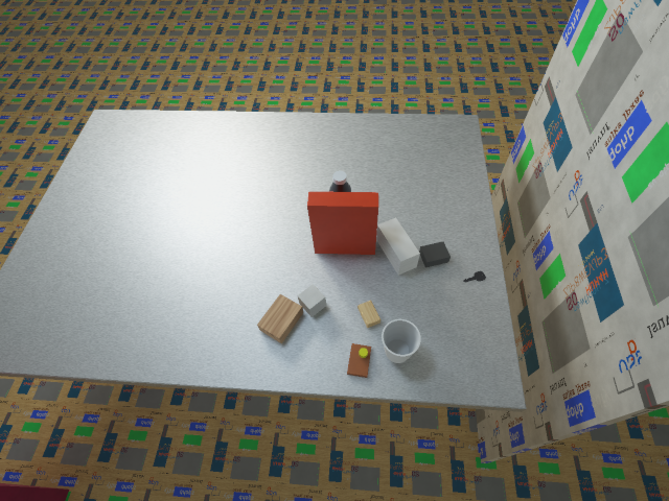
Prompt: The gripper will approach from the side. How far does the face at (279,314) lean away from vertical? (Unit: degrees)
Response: approximately 90°

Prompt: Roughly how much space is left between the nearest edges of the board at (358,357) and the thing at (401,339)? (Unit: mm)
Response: approximately 27mm

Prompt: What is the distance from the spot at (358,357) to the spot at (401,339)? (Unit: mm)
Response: approximately 99mm

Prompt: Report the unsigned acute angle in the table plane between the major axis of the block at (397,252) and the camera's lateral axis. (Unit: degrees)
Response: approximately 66°

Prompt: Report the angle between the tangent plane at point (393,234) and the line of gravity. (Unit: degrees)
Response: approximately 90°

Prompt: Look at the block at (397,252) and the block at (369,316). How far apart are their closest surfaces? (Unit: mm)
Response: approximately 96mm

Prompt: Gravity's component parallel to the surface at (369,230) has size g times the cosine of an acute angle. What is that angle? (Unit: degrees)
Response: approximately 0°

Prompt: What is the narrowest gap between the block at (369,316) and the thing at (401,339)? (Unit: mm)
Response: approximately 40mm

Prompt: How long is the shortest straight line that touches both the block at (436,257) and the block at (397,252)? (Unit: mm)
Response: approximately 19mm

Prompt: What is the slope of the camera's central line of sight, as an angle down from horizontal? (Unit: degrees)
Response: approximately 58°

